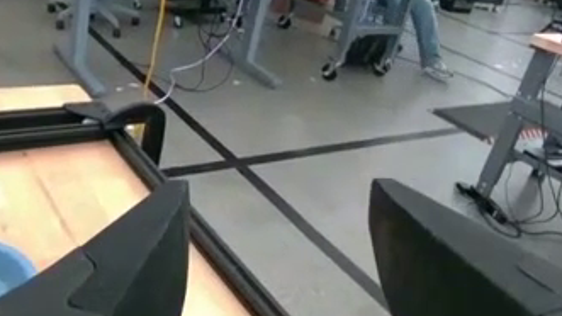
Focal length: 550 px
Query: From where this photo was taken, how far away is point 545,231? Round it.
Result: 8 feet
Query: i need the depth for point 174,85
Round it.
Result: 10 feet
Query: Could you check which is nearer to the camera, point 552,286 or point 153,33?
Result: Point 552,286
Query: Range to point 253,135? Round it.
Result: 9 feet
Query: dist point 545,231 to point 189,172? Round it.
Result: 5 feet
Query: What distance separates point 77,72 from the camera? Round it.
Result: 9 feet
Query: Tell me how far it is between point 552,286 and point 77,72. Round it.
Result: 10 feet
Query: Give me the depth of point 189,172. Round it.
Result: 7 feet
